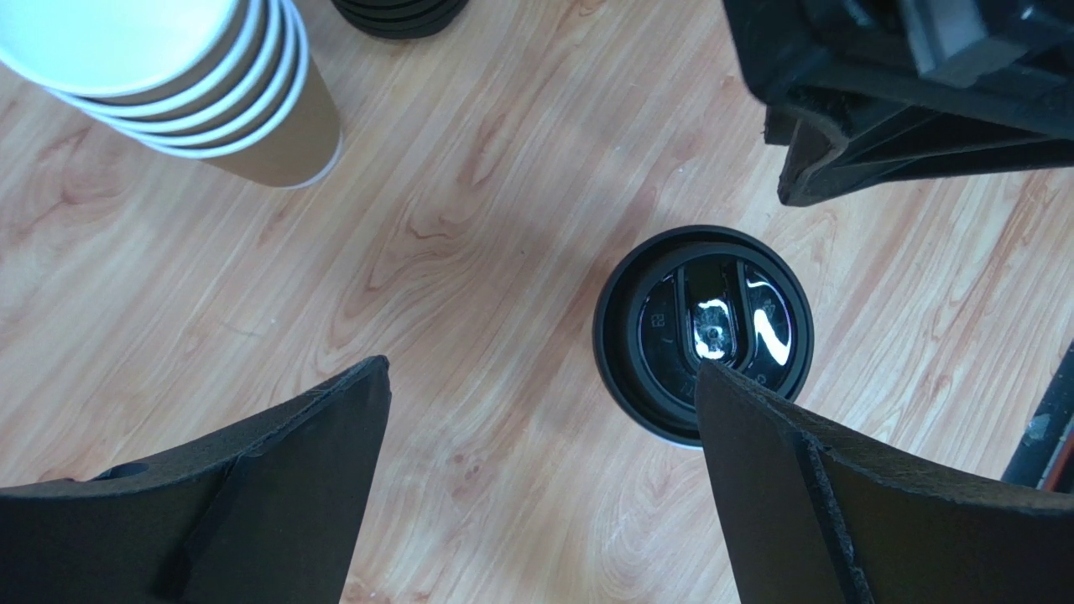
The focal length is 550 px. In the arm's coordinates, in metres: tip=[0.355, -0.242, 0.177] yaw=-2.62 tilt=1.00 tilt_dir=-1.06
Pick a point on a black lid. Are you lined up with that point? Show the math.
Black lid: pixel (704, 330)
Spot straight below the gripper: (540, 374)
Error right in the image ≈ 0.062 m
Error up in the image ≈ 0.018 m
Image right, in the arm's axes = (cos(yaw), sin(yaw)) = (cos(-2.62), sin(-2.62)) = (-0.867, -0.498)
Image up, in the arm's axes = (-sin(yaw), cos(yaw)) = (0.498, -0.867)
Move = error right × image right + error up × image up = 0.062 × (-0.867, -0.498) + 0.018 × (0.498, -0.867) = (-0.045, -0.046) m
Target = tip + move = (0.355, -0.242) + (-0.045, -0.046) = (0.310, -0.288) m
Distance to move = √((-0.045)² + (-0.046)²) = 0.064 m
Lined up (within 0.02 m)? 0.064 ≥ 0.02, so no
